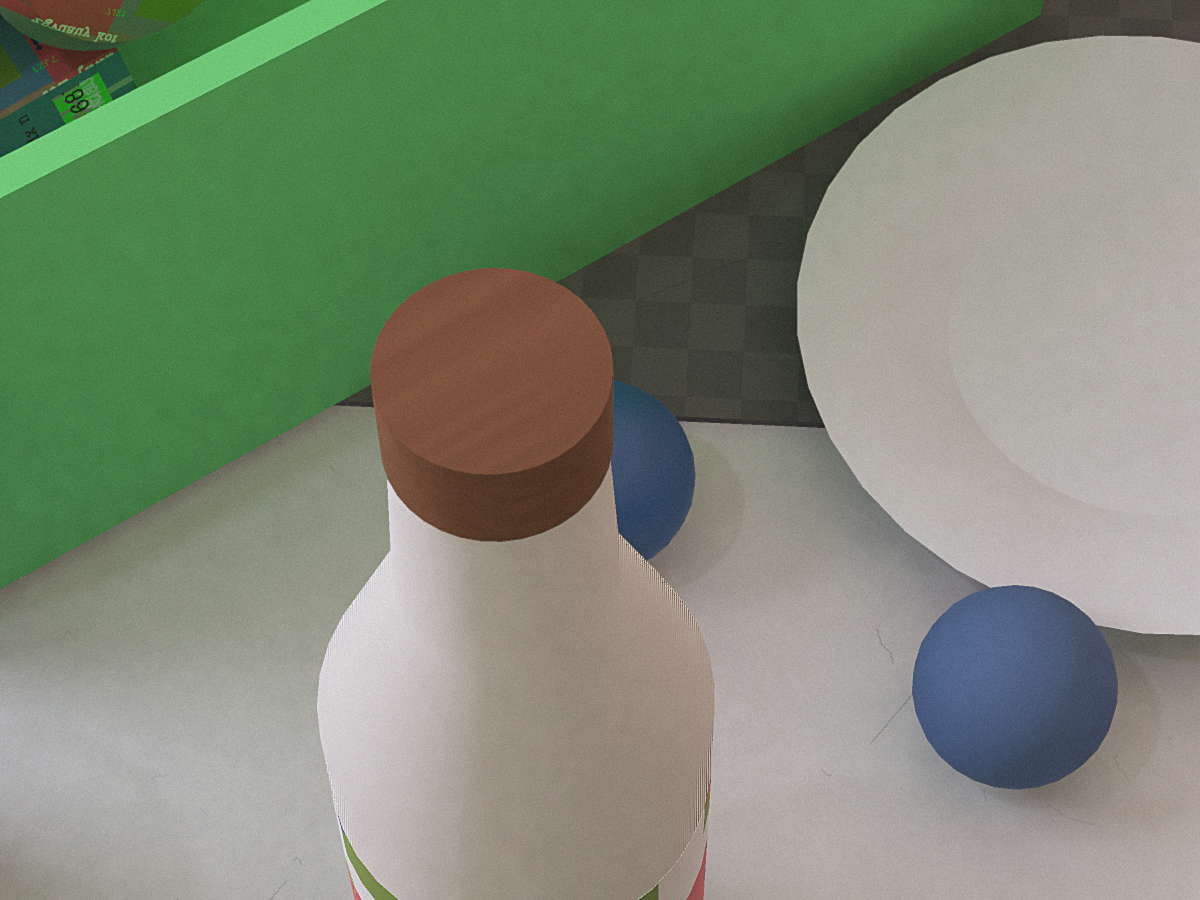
| the ball near 1015,687 distance to camera | 551 millimetres. |
| estimated depth of the bottle near 512,627 | 387 millimetres. |
| true distance the ball near 1015,687 to the bottle near 512,627 | 188 millimetres. |
| camera-to-spot at pixel 243,60 distance | 521 millimetres. |
| distant one of the spot at pixel 492,769, the spot at pixel 223,515 | The spot at pixel 223,515. |
| distance between the spot at pixel 489,759 and the spot at pixel 492,769 | 2 millimetres. |
